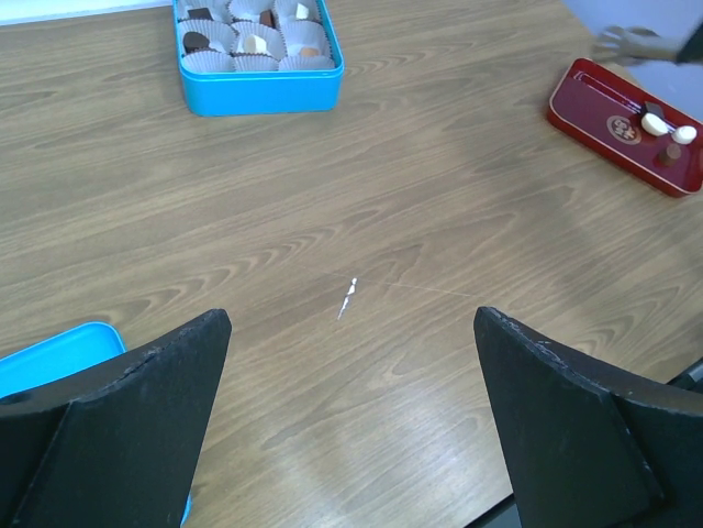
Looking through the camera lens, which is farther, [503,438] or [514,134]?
[514,134]

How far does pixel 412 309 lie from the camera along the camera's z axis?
17.61 inches

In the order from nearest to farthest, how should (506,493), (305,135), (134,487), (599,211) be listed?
(134,487) → (506,493) → (305,135) → (599,211)

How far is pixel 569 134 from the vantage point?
61.0cm

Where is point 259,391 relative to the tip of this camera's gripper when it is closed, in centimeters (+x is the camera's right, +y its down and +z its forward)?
(-8.4, 9.3, 23.4)

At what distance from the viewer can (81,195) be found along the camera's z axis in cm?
43.1

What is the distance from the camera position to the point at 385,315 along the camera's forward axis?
438 millimetres

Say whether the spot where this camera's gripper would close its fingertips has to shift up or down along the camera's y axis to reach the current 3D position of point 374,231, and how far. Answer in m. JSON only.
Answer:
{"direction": "up", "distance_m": 0.057}

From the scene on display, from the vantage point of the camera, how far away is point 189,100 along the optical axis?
0.49 m

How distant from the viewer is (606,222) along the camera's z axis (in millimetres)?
556

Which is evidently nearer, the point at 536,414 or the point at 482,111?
the point at 536,414

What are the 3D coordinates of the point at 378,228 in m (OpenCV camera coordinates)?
(0.026, -0.044, 0.482)

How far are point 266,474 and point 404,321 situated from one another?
19.0 cm

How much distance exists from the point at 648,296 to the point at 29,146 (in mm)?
719

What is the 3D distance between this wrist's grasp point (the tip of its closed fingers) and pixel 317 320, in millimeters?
277

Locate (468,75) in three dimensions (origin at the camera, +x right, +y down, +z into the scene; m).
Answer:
(0.167, -0.282, 0.627)

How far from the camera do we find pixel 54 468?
6.3cm

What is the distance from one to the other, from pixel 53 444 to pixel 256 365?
0.34 metres

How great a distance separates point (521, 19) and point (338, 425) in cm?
71.6

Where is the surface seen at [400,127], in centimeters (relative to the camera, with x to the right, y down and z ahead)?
(5.9, -18.2, 55.6)

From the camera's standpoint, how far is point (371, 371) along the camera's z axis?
0.41 meters

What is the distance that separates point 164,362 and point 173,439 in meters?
0.02

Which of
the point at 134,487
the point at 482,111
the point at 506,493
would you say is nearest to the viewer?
the point at 134,487

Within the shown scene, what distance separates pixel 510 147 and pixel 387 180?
0.632ft

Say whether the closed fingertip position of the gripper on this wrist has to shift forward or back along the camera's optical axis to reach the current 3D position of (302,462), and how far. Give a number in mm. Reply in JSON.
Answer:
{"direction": "forward", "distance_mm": 216}

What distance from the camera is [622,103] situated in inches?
26.25

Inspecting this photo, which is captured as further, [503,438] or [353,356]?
[353,356]
